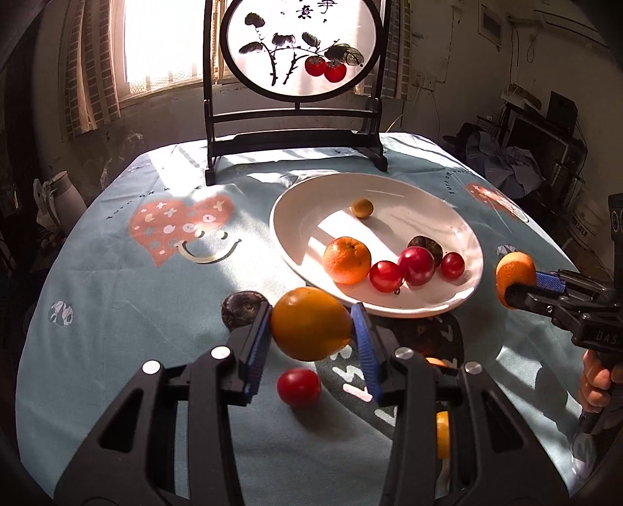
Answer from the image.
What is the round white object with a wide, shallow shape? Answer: It is a plate.
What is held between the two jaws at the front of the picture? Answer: It is a round, smooth yellow-orange fruit.
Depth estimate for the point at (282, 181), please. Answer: Maybe 37.8 cm.
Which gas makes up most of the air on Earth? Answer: Nitrogen makes up most of Earth's air.
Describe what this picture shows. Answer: Two grippers each hold an orange-coloured fruit over a cloth-covered table, where more fruit sits on and around a dish, with a decorative framed panel behind and a sunlit window in the room.
